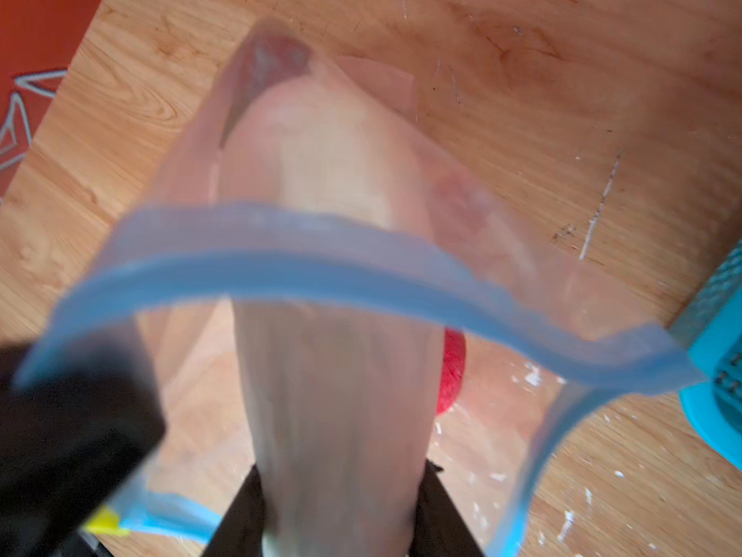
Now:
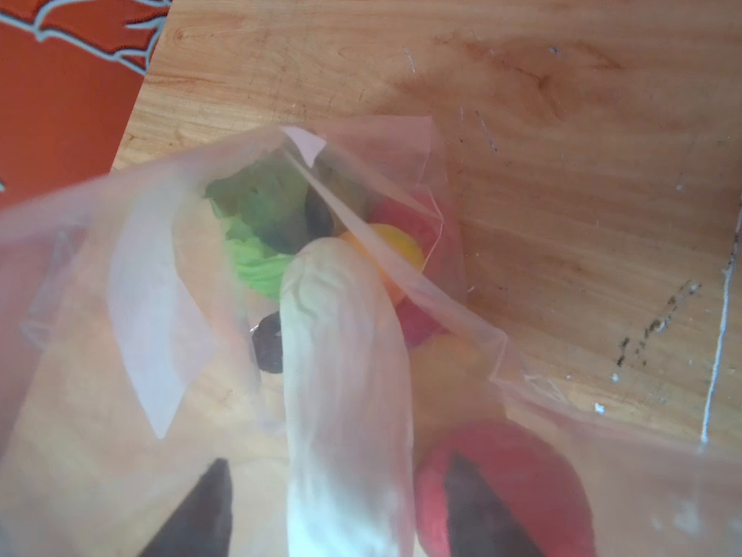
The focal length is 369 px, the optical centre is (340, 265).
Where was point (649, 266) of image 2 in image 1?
[546, 211]
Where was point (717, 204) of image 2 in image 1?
[597, 174]
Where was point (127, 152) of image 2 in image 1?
[105, 25]
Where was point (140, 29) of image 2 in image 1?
out of view
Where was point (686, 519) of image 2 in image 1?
[531, 376]
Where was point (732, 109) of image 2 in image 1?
[622, 108]
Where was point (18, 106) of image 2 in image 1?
out of view
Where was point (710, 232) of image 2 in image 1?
[588, 192]
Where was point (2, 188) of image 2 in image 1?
out of view
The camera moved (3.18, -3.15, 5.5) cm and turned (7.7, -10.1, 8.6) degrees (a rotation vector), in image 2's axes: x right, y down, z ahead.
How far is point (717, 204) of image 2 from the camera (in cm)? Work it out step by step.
In image 1: (597, 174)
Lens distortion: small
With the camera's turn undone = (597, 174) rotated by (-7.7, 10.1, -8.6) degrees = (681, 169)
Parallax in x = 681 - 717 = -36 px
Pixels from centre = 681 - 340 = 341 px
Depth = (focal length * move right - pixels from centre * move ahead) / parallax = (369 * 3.18 - 341 * 5.5) / (-36) = (1173.42 - 1875.5) / (-36) = -702.08 / (-36) = 19.5 cm
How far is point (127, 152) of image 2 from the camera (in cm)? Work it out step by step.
In image 1: (105, 25)
Lens distortion: small, but non-square pixels can throw off triangulation
Depth ~ 43.3 cm
